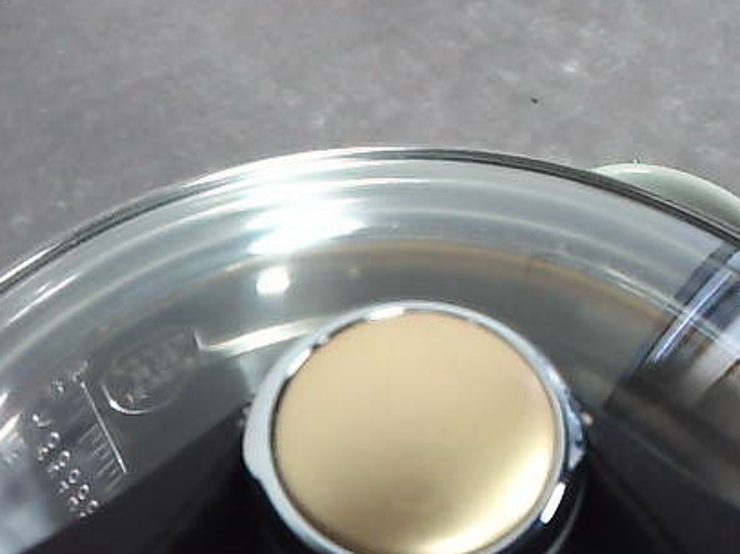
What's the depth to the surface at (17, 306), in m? 0.18 m.
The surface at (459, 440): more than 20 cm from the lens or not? Nope.
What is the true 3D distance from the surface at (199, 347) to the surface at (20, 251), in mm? 248 mm.
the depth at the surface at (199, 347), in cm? 18 cm.
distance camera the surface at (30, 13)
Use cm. 52 cm.
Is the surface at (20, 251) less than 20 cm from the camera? Nope.
